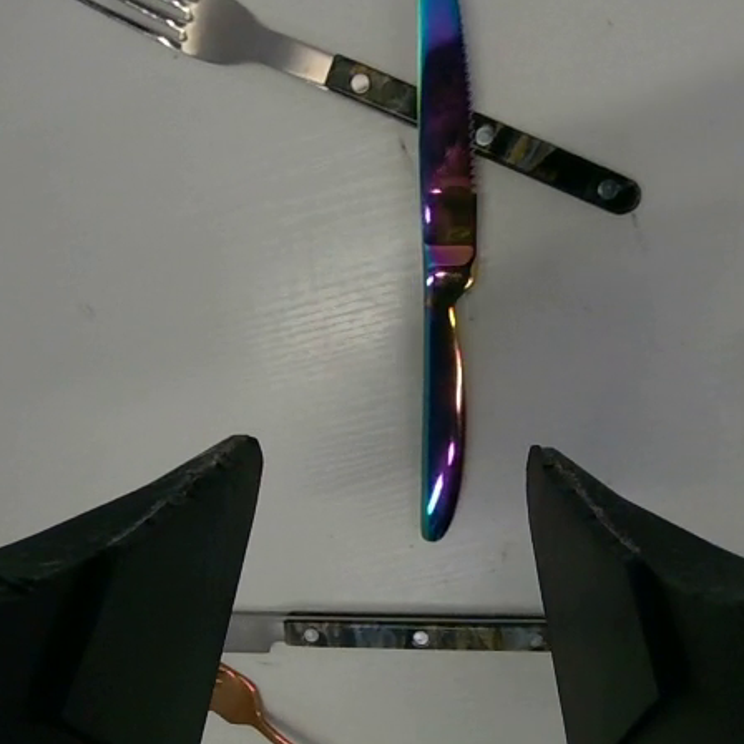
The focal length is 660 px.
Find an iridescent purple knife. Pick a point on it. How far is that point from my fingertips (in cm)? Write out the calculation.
Where the fingertips would meet: at (388, 458), depth ≈ 14.9 cm
Iridescent purple knife: at (445, 264), depth ≈ 23.1 cm
Ahead = object depth - fingertip depth = 23.1 - 14.9 = 8.2 cm
Right of the fingertips ≈ 1.7 cm
Down from the fingertips ≈ -5.9 cm
Distance = √(ahead² + right² + down²) = √(8.2² + 1.7² + (-5.9)²) = 10.2 cm
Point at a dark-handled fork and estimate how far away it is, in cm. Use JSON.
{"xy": [349, 77], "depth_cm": 22.3}
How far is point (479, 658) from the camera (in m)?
0.273
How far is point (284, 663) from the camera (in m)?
0.284
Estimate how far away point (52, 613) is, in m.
0.067
